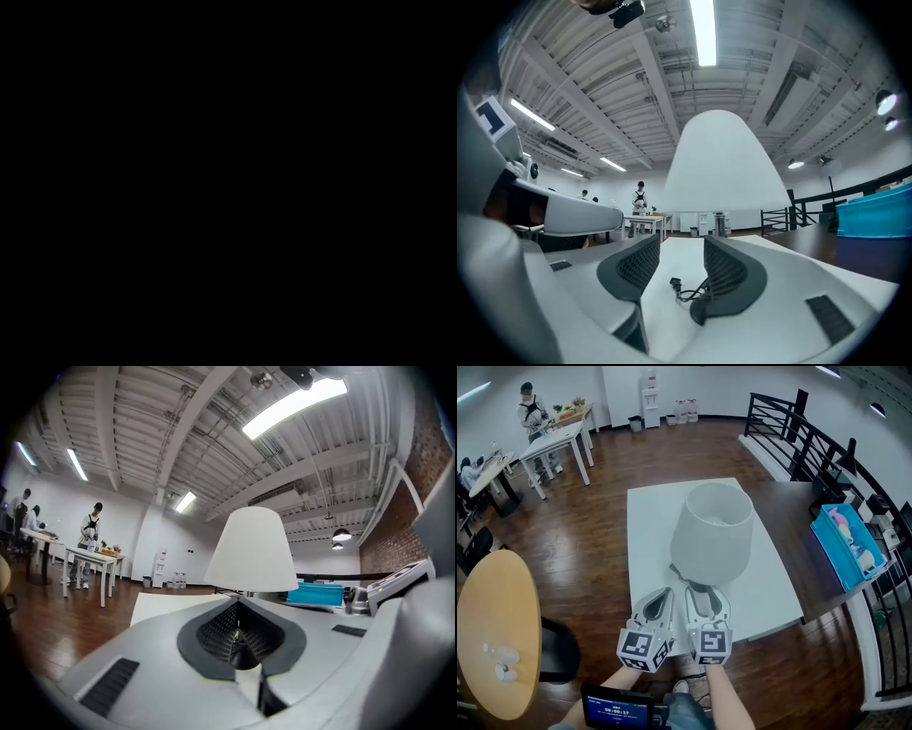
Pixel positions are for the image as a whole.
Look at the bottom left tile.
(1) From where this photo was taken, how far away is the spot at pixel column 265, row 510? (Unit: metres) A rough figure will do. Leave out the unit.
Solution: 0.2
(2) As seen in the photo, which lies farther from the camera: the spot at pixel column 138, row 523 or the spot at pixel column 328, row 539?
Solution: spot at pixel column 328, row 539
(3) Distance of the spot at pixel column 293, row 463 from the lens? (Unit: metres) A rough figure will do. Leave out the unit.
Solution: 1.6
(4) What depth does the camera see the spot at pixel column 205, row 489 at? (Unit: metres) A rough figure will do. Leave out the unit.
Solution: 2.8
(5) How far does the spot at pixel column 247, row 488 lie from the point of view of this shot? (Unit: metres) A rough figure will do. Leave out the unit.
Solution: 2.5
